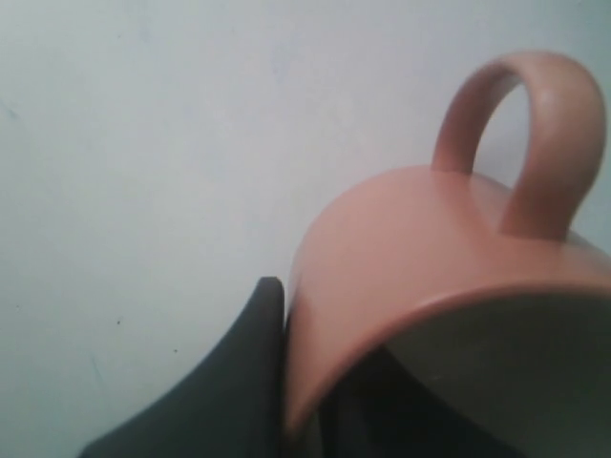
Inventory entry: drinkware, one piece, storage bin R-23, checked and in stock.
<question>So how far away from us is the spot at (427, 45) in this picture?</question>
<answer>Maybe 6.6 inches.</answer>
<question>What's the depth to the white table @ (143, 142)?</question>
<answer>The camera is 6.9 inches from the white table @ (143, 142).</answer>
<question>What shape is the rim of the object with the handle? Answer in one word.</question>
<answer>Round</answer>
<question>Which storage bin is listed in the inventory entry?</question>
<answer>The listed storage bin is R-23.</answer>
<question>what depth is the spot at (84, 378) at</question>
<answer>The depth is 7.5 inches.</answer>
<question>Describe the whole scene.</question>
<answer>A pink mug with a looped handle is seen up close at the right side of the view, partly cut off by the edge of the photo. Dark, blurry shapes are at the bottom, next to and behind the mug's rim. The background is a plain, pale surface with a few small dark specks.</answer>
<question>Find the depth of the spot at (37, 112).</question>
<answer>It's roughly 6.8 inches from the lens.</answer>
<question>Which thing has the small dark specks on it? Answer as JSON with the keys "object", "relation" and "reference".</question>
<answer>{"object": "small dark specks", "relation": "on", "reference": "pale surface"}</answer>
